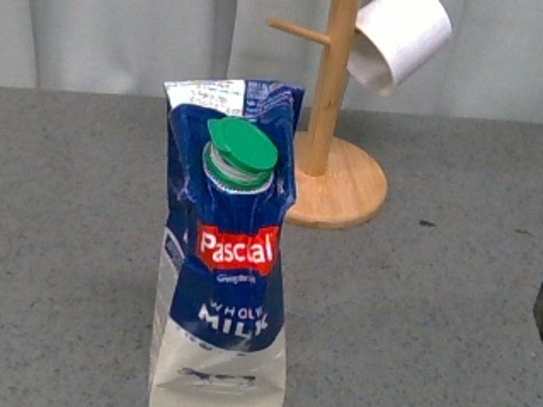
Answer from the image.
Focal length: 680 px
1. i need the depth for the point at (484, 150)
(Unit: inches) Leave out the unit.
27.6
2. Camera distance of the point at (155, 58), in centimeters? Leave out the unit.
68.0
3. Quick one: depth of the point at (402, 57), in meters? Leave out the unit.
0.528
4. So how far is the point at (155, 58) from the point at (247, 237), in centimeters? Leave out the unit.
43.4
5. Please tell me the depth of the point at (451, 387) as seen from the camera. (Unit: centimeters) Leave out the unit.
45.7
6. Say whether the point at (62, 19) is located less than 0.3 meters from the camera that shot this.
No.
